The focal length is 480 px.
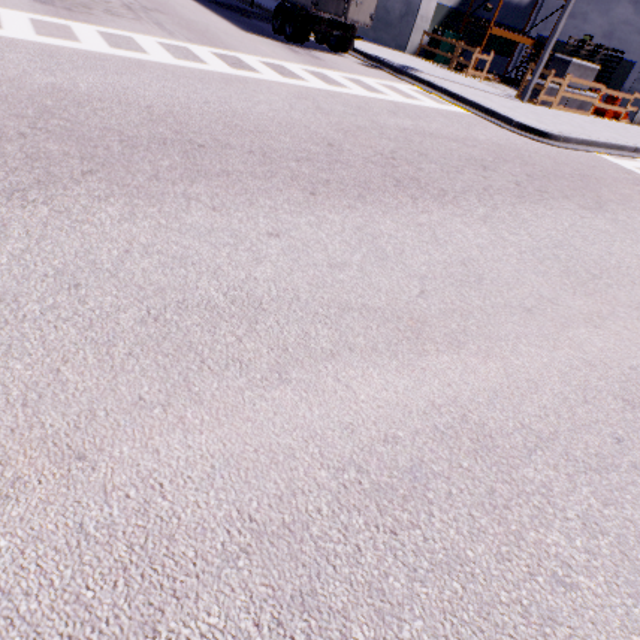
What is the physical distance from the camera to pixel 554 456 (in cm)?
340

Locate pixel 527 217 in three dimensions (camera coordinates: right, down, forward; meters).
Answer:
(3.34, -1.65, 7.93)

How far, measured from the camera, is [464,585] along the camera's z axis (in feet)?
7.97

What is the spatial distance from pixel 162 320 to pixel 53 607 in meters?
1.99

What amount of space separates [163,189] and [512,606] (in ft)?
16.1

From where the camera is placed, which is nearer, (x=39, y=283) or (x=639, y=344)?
(x=39, y=283)

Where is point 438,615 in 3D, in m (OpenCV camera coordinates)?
(0.56, 1.41, 2.27)

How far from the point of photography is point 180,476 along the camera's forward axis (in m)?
2.49

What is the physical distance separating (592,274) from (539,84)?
1668 centimetres

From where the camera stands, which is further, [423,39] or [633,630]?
[423,39]

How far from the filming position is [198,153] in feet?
21.2

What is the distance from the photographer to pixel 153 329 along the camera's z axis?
3.37 metres

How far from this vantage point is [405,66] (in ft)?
64.6

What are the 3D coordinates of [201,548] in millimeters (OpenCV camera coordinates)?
(-566, 1084, 2221)

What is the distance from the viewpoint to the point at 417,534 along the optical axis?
2.60 meters

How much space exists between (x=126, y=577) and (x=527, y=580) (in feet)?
6.66

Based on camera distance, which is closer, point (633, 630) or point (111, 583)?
point (111, 583)

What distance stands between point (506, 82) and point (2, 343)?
2951 centimetres

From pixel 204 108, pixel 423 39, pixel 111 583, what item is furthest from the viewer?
pixel 423 39

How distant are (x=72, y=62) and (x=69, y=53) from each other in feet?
2.23

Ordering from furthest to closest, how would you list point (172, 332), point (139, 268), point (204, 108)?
1. point (204, 108)
2. point (139, 268)
3. point (172, 332)

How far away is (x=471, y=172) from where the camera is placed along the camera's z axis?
942cm

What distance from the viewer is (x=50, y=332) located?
3085 mm
